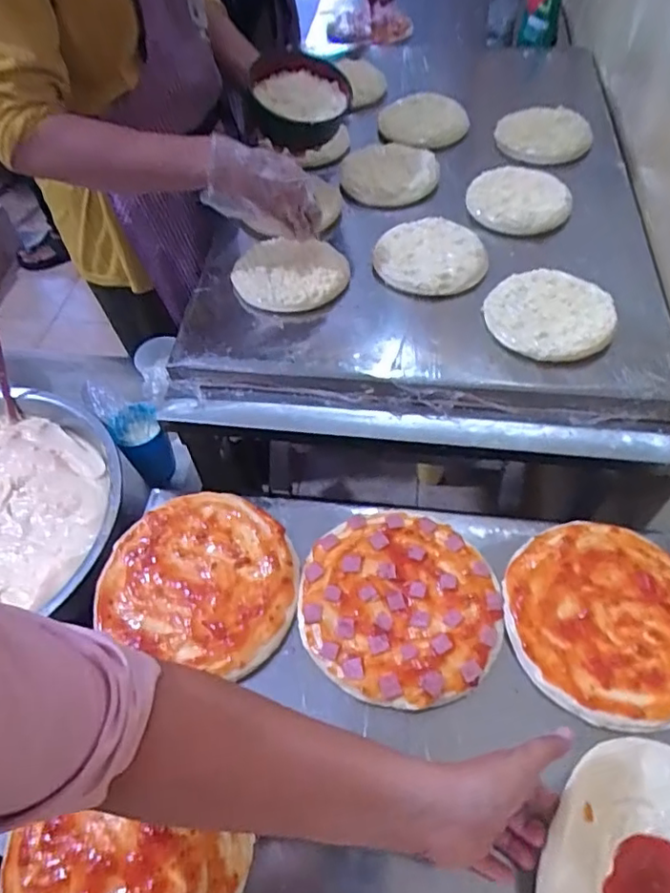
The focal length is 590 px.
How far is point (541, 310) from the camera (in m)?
0.699
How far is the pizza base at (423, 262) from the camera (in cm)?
78.2
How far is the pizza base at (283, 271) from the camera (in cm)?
76.7
